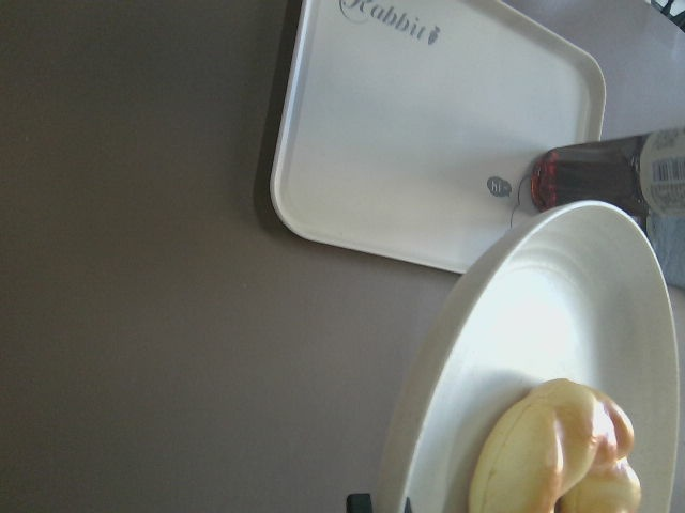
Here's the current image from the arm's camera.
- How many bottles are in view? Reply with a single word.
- One
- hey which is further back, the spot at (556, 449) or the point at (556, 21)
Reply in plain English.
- The farther one is the point at (556, 21).
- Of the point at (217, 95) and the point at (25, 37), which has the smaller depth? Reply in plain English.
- The nearer one is the point at (25, 37).
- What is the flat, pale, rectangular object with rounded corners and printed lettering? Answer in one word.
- Tray
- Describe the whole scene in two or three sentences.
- A white bowl or plate holding a shiny, golden, twisted bread-like item is close to the camera at the lower right. Behind it, a bottle with dark red contents and a pale label lies by a white tray printed with the word "Rabbit". They are over a plain grey-brown surface, much of which is empty on the left.
